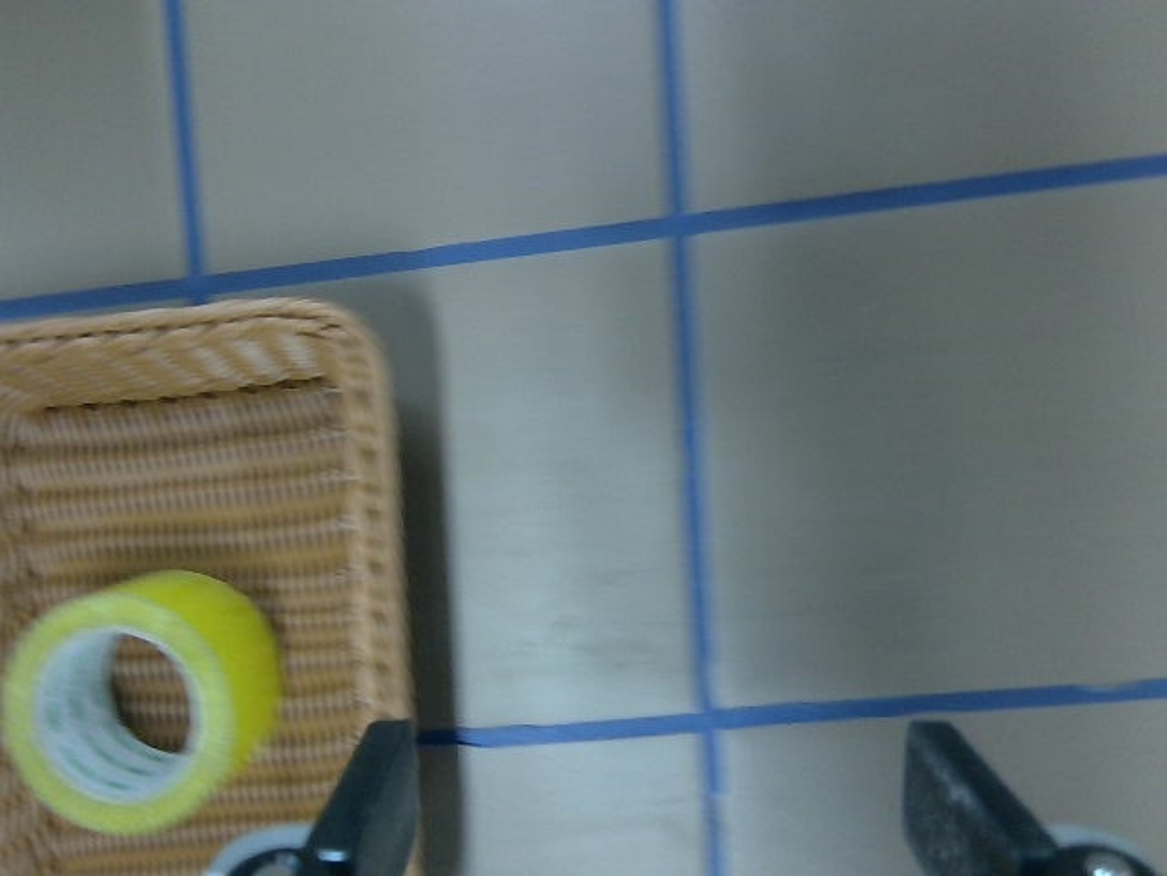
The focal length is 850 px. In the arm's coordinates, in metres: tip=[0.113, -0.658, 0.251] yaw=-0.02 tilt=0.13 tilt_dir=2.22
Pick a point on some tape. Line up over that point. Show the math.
Tape: pixel (86, 767)
Spot straight below the gripper: (661, 553)
Offset right in the image ≈ -0.272 m
Offset up in the image ≈ -0.093 m
Image right, in the arm's axes = (cos(yaw), sin(yaw)) = (cos(-0.02), sin(-0.02)) = (1.000, -0.020)
Image up, in the arm's axes = (-sin(yaw), cos(yaw)) = (0.020, 1.000)
Move = offset right · image right + offset up · image up = -0.272 · (1.000, -0.020) + (-0.093) · (0.020, 1.000) = (-0.274, -0.088) m
Target = tip + move = (0.113, -0.658) + (-0.274, -0.088) = (-0.161, -0.746) m
Length of the move = √((-0.274)² + (-0.088)²) = 0.288 m
Lined up before the move (within 0.02 m)? 0.288 ≥ 0.02, so no
